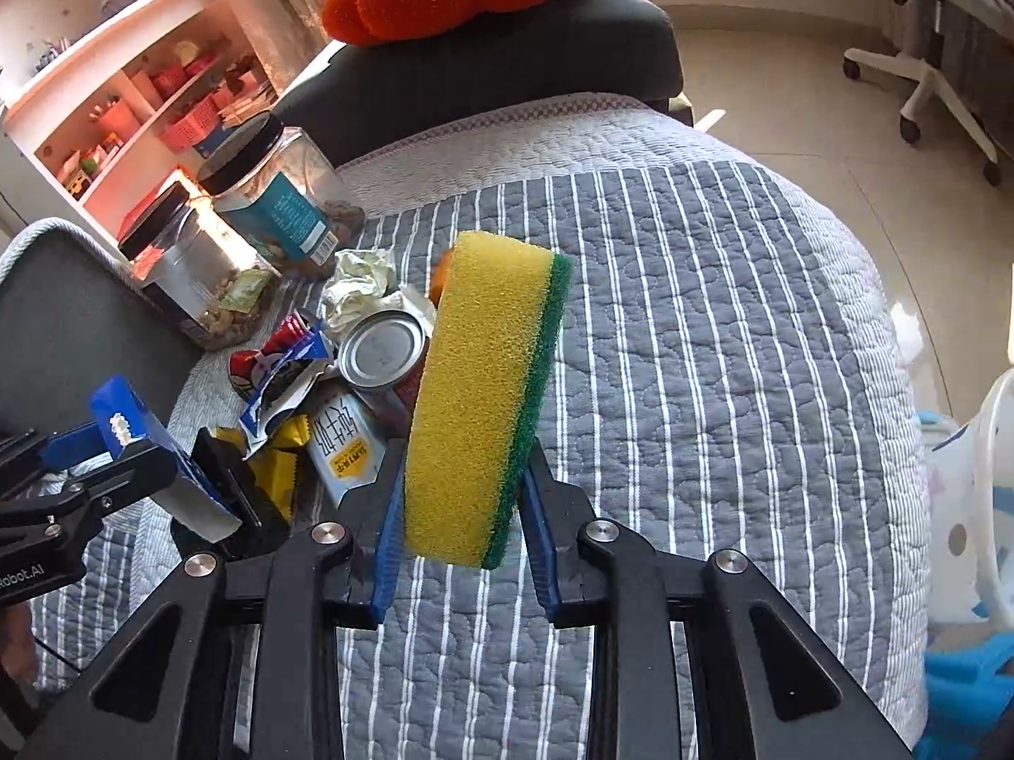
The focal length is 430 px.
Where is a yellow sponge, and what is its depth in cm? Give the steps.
Position in the image: (491, 349)
Opposite edges: (419, 386), (538, 414)
Size in the image = √((538 - 419)² + (414 - 386)²) = 122 px
Actual size ≈ 3.0 cm
Distance = focal length · actual size / size in the image = 430 · 3.0 / 122 = 10.6 cm
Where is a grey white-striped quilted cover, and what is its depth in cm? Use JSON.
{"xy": [729, 394], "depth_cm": 23.0}
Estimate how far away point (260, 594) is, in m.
0.065
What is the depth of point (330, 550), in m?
0.074
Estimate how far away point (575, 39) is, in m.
0.379
